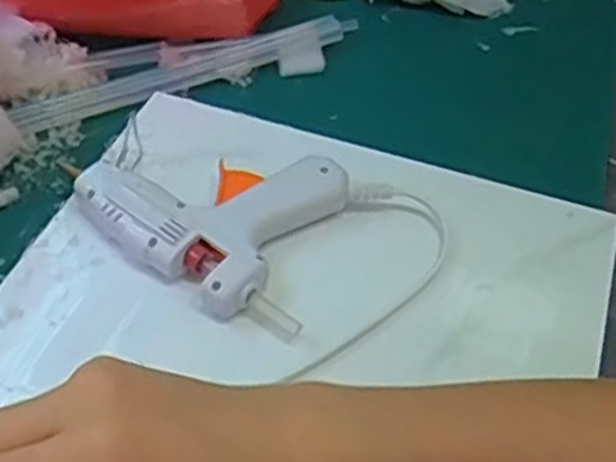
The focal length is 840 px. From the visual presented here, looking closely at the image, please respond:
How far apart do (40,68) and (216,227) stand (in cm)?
20.0

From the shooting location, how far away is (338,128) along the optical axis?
53.7 centimetres

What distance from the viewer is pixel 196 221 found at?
0.437 meters

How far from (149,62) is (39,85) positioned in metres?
0.073

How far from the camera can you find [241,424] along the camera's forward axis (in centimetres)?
26.8

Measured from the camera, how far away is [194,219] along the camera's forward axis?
0.438 metres

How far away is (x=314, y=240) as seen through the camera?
0.464 m

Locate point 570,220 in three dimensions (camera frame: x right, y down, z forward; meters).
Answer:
(0.149, -0.006, 0.476)

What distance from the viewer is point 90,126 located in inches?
21.09

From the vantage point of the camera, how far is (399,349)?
425 mm

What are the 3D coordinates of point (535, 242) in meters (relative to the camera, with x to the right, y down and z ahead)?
(0.126, 0.006, 0.465)

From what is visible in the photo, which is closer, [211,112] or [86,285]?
[86,285]

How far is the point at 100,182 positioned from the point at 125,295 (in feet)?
0.209

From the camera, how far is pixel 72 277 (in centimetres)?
44.6

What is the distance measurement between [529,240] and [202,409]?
25.8 centimetres

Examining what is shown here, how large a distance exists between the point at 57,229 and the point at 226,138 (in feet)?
0.375

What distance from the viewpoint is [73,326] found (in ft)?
1.409

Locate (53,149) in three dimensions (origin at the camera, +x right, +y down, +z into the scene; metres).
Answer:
(-0.157, -0.051, 0.520)

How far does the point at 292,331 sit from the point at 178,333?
59 mm

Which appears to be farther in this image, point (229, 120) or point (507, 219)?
point (229, 120)
